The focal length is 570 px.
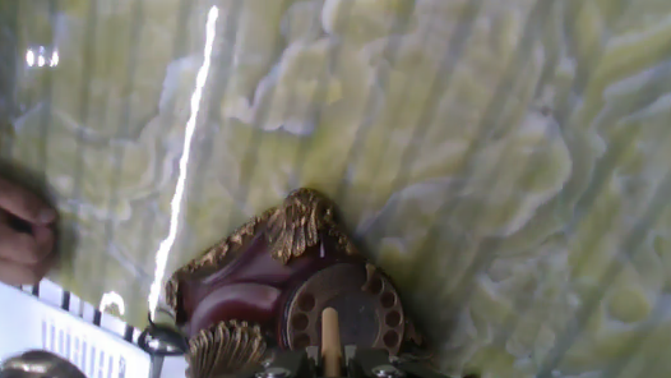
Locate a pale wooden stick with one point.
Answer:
(331, 340)

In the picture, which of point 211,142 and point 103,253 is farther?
point 103,253

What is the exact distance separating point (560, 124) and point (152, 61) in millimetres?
312

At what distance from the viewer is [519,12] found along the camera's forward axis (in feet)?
1.181

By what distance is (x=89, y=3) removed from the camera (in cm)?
46.5

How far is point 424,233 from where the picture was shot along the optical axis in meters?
0.439

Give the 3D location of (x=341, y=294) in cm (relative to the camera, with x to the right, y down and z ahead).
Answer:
(0.4, 7.1, 39.0)

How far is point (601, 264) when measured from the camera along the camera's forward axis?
401 millimetres

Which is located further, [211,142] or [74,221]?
[74,221]

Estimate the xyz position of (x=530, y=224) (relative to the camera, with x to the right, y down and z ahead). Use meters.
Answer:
(0.138, 0.025, 0.408)

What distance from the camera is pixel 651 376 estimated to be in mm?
419

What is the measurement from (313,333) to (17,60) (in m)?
0.361

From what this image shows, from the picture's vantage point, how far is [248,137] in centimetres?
46.1

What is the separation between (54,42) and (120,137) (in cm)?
9.3

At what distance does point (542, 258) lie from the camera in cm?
41.4

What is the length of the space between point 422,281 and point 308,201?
0.368 ft

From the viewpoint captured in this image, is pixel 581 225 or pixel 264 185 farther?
pixel 264 185

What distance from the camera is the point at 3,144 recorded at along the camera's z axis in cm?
55.6
